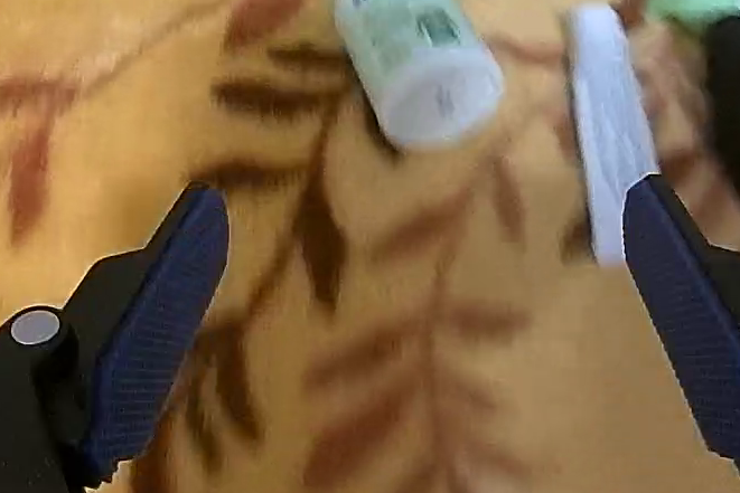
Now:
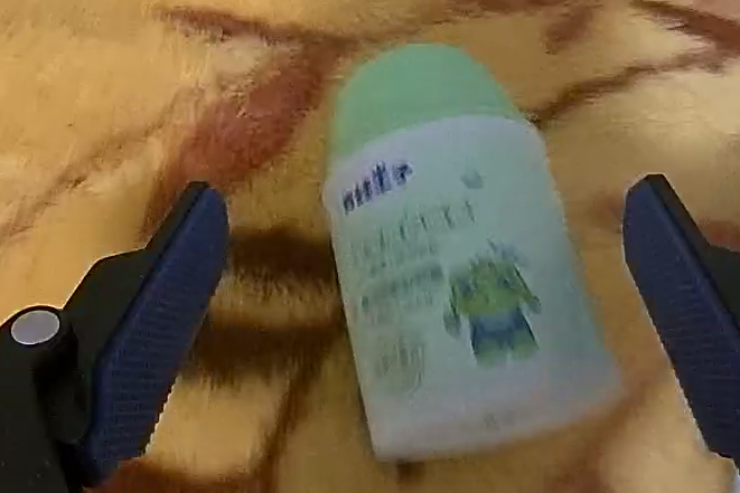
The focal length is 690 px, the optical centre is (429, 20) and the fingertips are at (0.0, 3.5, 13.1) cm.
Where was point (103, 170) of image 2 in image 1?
[193, 22]
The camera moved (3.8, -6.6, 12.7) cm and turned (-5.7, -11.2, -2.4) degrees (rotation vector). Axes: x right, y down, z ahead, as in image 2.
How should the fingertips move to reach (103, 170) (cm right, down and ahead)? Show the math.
Match in image 1: (193, 22)
Lens distortion: large, but it mostly cancels out here
With the camera's turn undone = (193, 22) rotated by (5.7, 11.2, 2.4) degrees = (337, -52)
Disparity in x = 337 − 103 = 234 px
Pixels from centre = 337 − 429 = -92 px
Depth = (focal length × move right − pixels from centre × move ahead) ÷ disparity = (690 × 3.8 − (-92) × 12.7) ÷ 234 = (2622 − (-1168.4)) ÷ 234 = 3790.4 ÷ 234 = 16.2 cm
Right of the camera ≈ -8.5 cm
Down from the camera ≈ 3.9 cm
From the fingertips = (right, down, depth) − fingertips = (-8.5, 3.9, 16.2) − (0.0, 3.5, 13.1) = (-8.5, 0.4, 3.1) cm
Would the fingertips close on that exact spot? no
